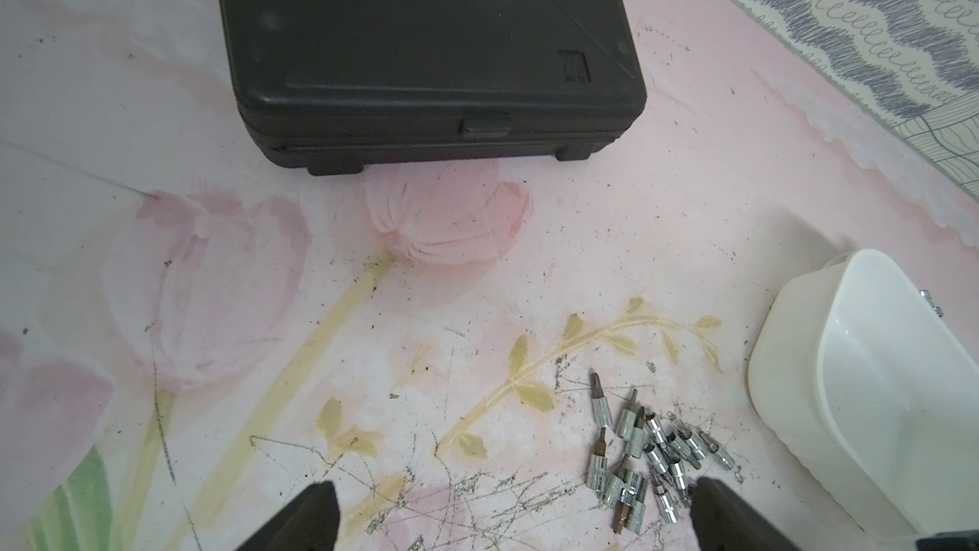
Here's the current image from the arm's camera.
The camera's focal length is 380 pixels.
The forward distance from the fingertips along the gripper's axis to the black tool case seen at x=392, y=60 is 5.8 inches.
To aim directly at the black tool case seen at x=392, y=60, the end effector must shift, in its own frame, up.
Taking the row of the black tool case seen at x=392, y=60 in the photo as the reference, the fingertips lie below it.
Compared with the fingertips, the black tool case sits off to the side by 2.3 inches left.
